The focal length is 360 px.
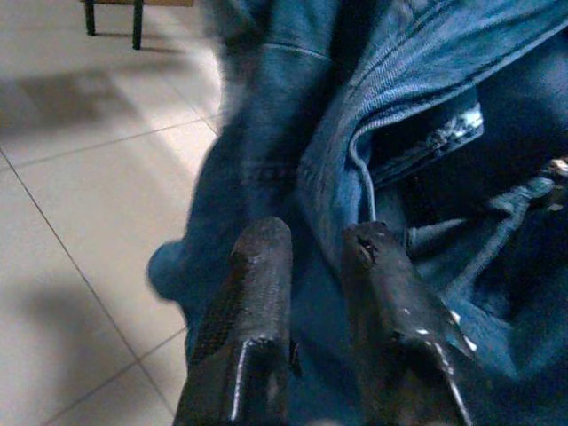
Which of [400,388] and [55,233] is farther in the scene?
[55,233]

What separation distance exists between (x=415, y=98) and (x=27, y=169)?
38.82 inches

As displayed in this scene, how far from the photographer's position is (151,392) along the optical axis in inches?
28.03

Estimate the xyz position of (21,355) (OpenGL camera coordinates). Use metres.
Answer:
(-0.490, -0.260, -0.664)

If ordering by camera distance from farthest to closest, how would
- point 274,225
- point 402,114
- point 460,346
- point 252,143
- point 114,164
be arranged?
point 114,164
point 252,143
point 402,114
point 274,225
point 460,346

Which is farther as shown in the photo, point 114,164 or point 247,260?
point 114,164

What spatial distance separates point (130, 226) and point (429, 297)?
903 millimetres

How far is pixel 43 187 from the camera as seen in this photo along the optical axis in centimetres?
84.6

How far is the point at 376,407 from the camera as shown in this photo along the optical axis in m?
0.06

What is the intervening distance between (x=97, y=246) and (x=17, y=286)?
16.3 centimetres

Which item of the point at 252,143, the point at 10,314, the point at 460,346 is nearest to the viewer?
the point at 460,346

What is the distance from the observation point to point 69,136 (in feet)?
3.08

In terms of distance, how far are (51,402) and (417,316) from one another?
31.47 inches

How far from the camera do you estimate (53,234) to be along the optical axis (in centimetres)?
79.7

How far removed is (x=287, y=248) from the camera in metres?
0.09

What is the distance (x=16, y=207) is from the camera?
2.630 feet

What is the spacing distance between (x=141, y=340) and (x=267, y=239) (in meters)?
0.78

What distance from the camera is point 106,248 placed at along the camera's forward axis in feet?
2.70

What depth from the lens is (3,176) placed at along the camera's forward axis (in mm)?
827

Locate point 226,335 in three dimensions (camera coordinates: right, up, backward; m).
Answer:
(-0.010, -0.020, -0.060)

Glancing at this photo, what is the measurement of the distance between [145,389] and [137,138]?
2.159ft

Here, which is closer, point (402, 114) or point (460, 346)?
point (460, 346)

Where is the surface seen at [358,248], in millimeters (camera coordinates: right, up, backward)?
(16, -8, -79)
